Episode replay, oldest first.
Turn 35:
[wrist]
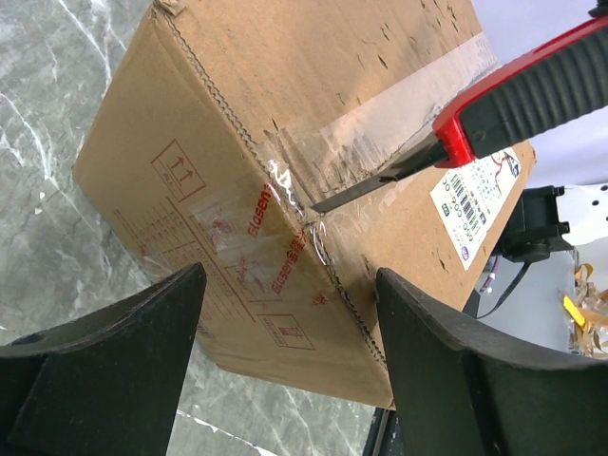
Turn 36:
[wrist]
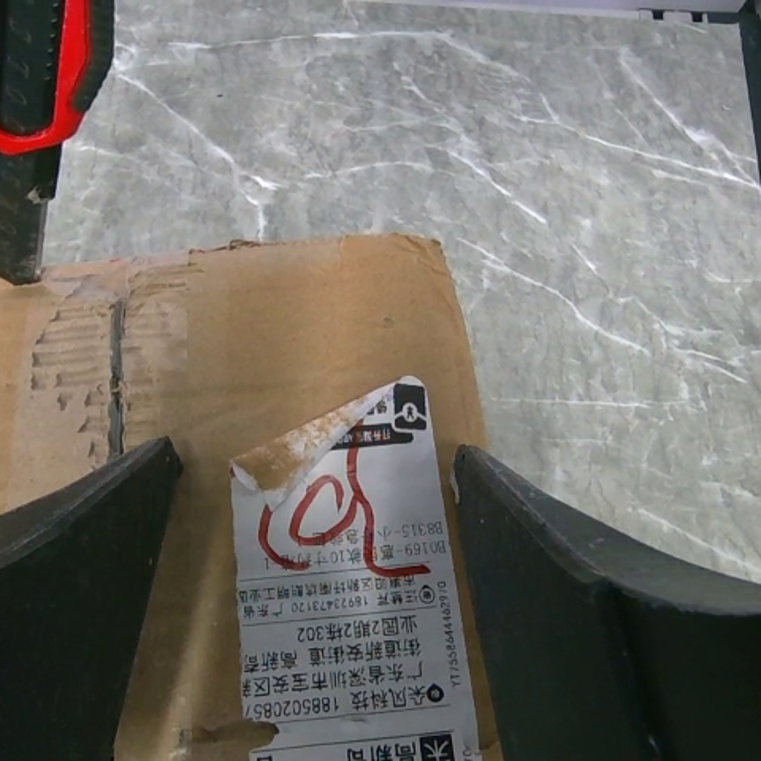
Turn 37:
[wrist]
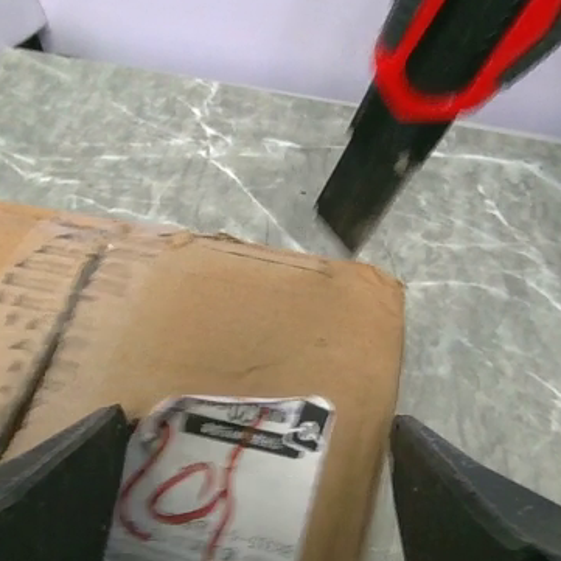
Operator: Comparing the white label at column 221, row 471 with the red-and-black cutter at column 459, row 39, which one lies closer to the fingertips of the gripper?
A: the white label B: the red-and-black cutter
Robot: A
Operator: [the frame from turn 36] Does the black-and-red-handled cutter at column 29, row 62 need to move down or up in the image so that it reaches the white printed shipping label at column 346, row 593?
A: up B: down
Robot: B
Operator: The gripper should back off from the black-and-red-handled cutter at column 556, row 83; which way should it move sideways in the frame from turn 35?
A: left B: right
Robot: A
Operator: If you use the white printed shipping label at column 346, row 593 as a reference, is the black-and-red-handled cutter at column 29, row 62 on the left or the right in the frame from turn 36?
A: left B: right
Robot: A
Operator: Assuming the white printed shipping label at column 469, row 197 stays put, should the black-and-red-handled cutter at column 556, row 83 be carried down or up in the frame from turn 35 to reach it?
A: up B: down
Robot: B
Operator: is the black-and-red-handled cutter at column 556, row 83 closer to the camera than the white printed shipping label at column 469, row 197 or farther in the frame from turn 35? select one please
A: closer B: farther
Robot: A
